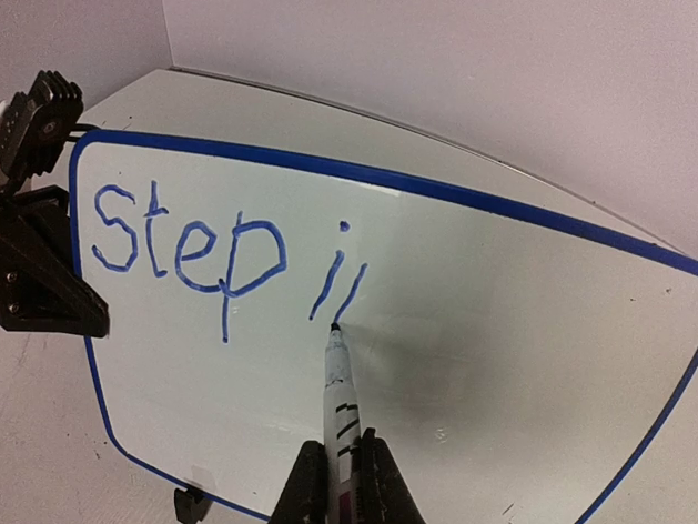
front-most of the point at (152, 257), the white marker @ (340, 385)	the white marker @ (340, 385)
lens-to-small blue-framed whiteboard @ (527, 363) distance	5 inches
distance from camera to the point at (436, 449)	6 inches
